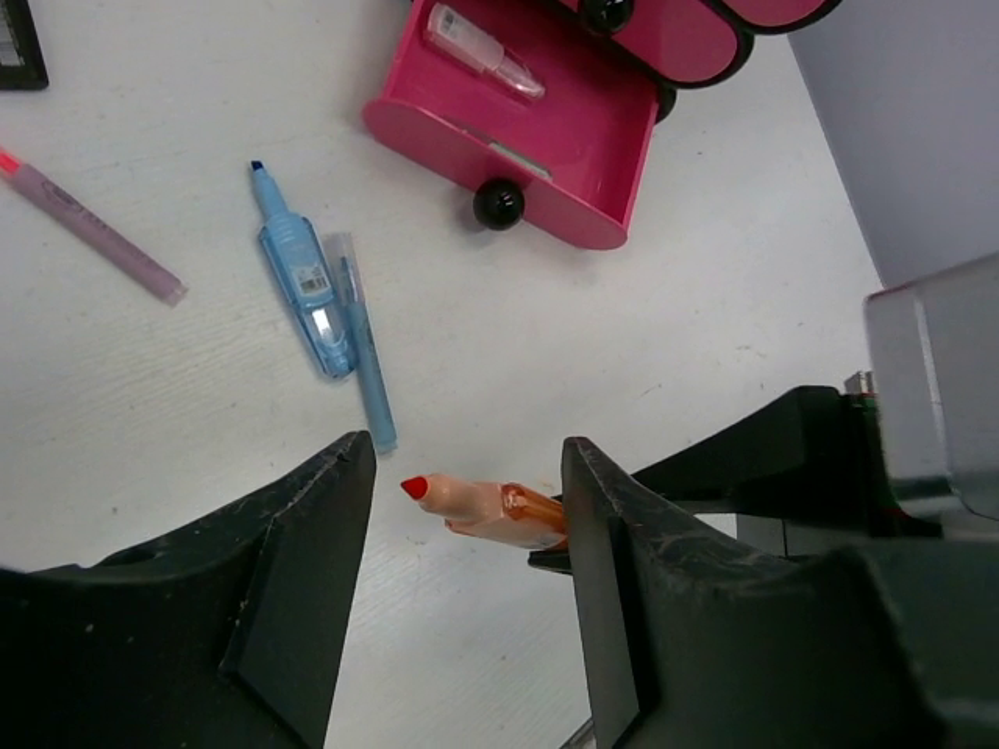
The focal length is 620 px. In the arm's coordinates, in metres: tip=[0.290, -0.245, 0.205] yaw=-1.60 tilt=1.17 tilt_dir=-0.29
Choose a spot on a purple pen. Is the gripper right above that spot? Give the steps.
Purple pen: at (25, 178)
Spot straight below the gripper: (286, 478)
Gap right in the picture ≈ -0.122 m
Gap up in the picture ≈ 0.122 m
Picture right, in the arm's axes = (cos(yaw), sin(yaw)) = (cos(-1.60), sin(-1.60)) = (-0.029, -1.000)
Picture up, in the arm's axes = (-sin(yaw), cos(yaw)) = (1.000, -0.029)
Move = gap right × picture right + gap up × picture up = -0.122 × (-0.029, -1.000) + 0.122 × (1.000, -0.029) = (0.126, 0.118) m
New position = tip + move = (0.290, -0.245) + (0.126, 0.118) = (0.416, -0.127) m
Length of the move = √(0.126² + 0.118²) = 0.173 m
Lined up (within 0.02 m)? 0.173 ≥ 0.02, so no
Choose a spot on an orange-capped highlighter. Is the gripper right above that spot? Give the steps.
Orange-capped highlighter: at (508, 514)
Spot straight below the gripper: (286, 478)
Gap right in the picture ≈ 0.024 m
Gap up in the picture ≈ -0.016 m
Picture right, in the arm's axes = (cos(yaw), sin(yaw)) = (cos(-1.60), sin(-1.60)) = (-0.029, -1.000)
Picture up, in the arm's axes = (-sin(yaw), cos(yaw)) = (1.000, -0.029)
Move = gap right × picture right + gap up × picture up = 0.024 × (-0.029, -1.000) + (-0.016) × (1.000, -0.029) = (-0.017, -0.024) m
New position = tip + move = (0.290, -0.245) + (-0.017, -0.024) = (0.273, -0.269) m
Length of the move = √((-0.017)² + (-0.024)²) = 0.029 m
Lined up (within 0.02 m)? 0.029 ≥ 0.02, so no
